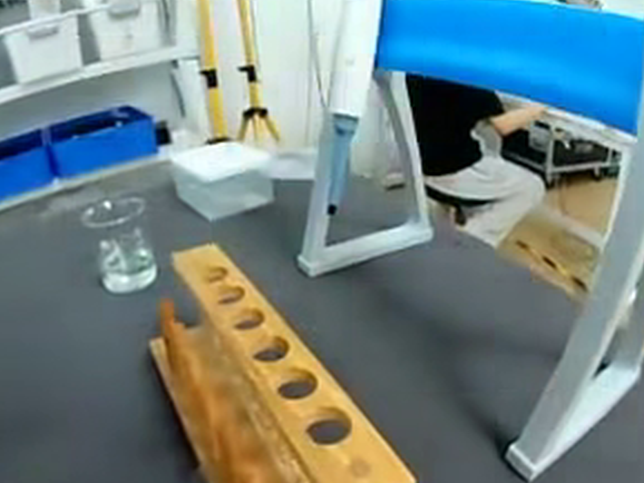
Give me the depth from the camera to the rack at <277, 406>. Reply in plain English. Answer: Approximately 0.7 ft.
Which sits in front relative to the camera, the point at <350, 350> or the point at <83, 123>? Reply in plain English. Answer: It looks like the point at <350, 350> is nearer.
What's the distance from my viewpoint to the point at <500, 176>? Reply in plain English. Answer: The depth is 5.8 ft.
